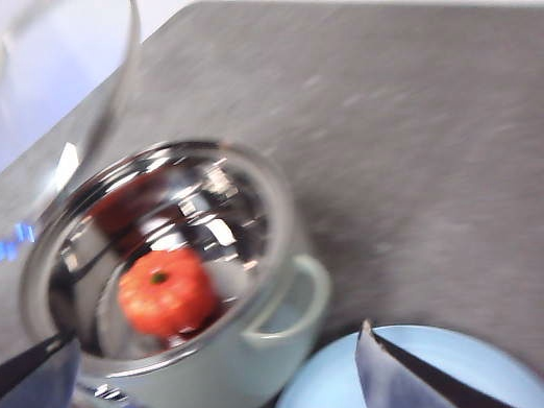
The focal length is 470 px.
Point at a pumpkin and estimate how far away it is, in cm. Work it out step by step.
Position in the image: (167, 292)
Edges: (124, 316), (207, 272)
Apparent size = sqrt((207 - 124)**2 + (316 - 272)**2) = 94 px
Actual size ~ 7.7 cm
Depth = focal length * actual size / apparent size = 470 * 7.7 / 94 = 38.5 cm
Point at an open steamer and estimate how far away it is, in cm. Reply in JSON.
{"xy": [222, 385], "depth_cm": 33.2}
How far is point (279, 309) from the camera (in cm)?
32.3
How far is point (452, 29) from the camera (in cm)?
61.8
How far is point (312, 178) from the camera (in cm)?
54.5
